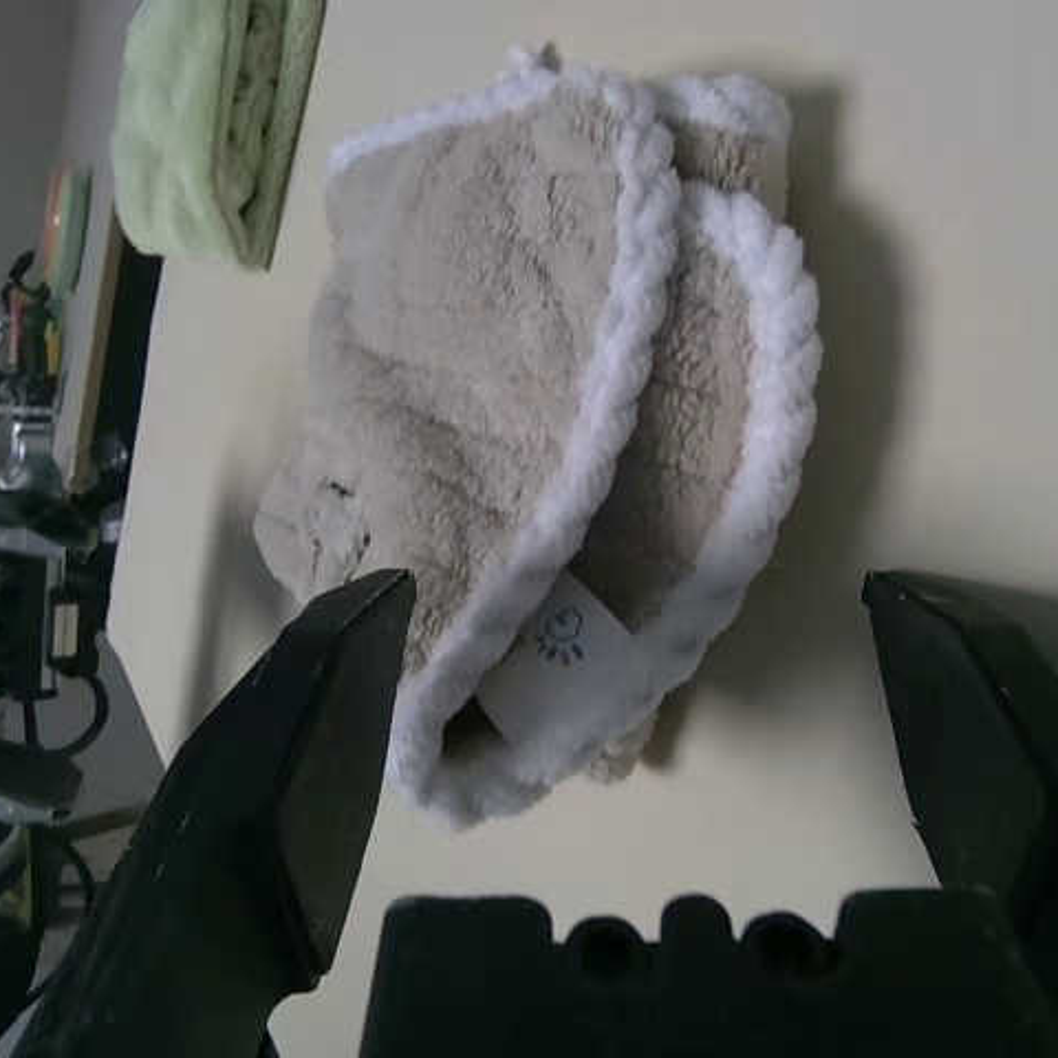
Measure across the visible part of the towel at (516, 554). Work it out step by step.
Real span ~ 12.9 cm
Opposite edges: (461, 822), (617, 75)
Span in pixels = sqrt((617 - 461)**2 + (822 - 75)**2) = 763 px
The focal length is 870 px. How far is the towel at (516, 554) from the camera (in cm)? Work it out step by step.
Depth = focal length * real span / span in pixels = 870 * 12.9 / 763 = 14.7 cm
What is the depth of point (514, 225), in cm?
16.5
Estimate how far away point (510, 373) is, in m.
0.160
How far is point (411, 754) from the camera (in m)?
0.141
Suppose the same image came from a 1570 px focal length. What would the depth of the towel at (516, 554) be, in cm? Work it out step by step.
Depth = focal length * real span / span in pixels = 1570 * 12.9 / 763 = 26.5 cm
